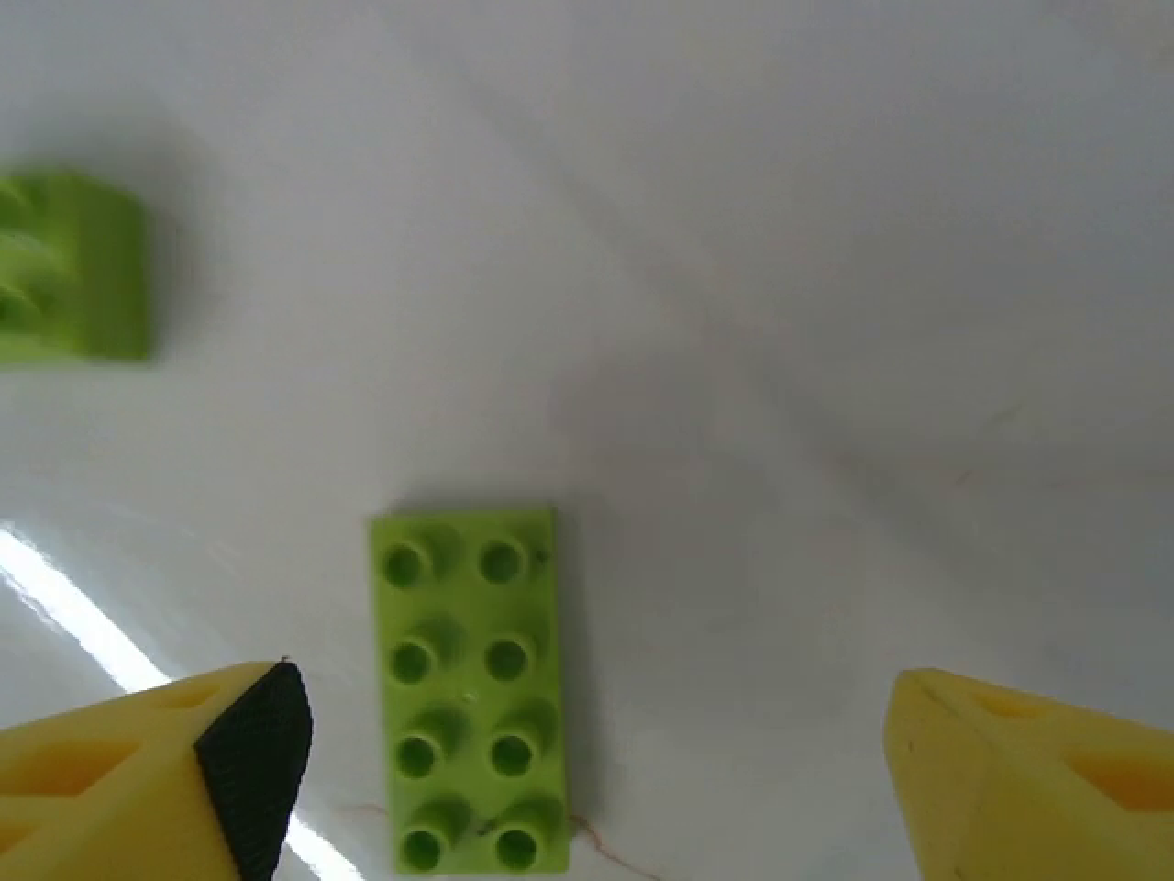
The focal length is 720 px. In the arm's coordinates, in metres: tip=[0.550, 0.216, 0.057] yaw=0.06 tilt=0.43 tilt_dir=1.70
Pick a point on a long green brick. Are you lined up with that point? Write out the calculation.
Long green brick: pixel (468, 689)
Going straight down, the gripper lands at: (598, 622)
Gap right in the picture ≈ -0.022 m
Gap up in the picture ≈ -0.010 m
Picture right, in the arm's axes = (cos(yaw), sin(yaw)) = (cos(0.06), sin(0.06)) = (0.998, 0.060)
Picture up, in the arm's axes = (-sin(yaw), cos(yaw)) = (-0.060, 0.998)
Move = gap right × picture right + gap up × picture up = -0.022 × (0.998, 0.060) + (-0.010) × (-0.060, 0.998) = (-0.021, -0.011) m
New position = tip + move = (0.550, 0.216) + (-0.021, -0.011) = (0.529, 0.205) m
Length of the move = √((-0.021)² + (-0.011)²) = 0.024 m
Lined up (within 0.02 m)? 0.024 ≥ 0.02, so no
